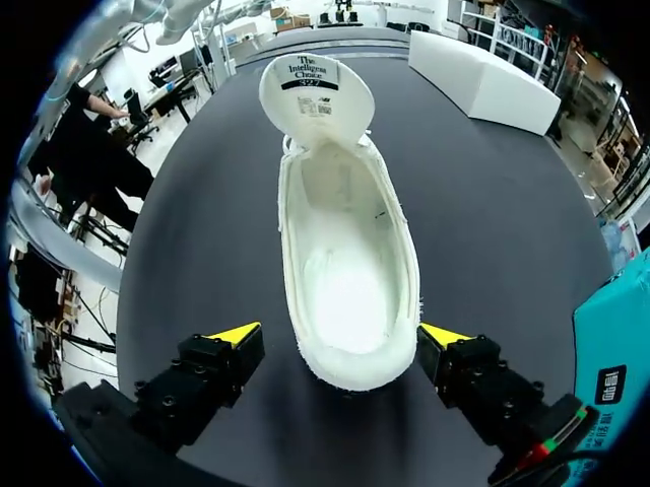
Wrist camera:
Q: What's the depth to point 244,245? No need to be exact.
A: 9 in.
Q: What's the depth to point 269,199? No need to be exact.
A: 10 in.
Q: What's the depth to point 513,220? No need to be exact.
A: 8 in.
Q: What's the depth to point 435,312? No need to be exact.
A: 7 in.
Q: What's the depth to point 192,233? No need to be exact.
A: 9 in.
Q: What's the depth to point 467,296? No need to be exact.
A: 7 in.
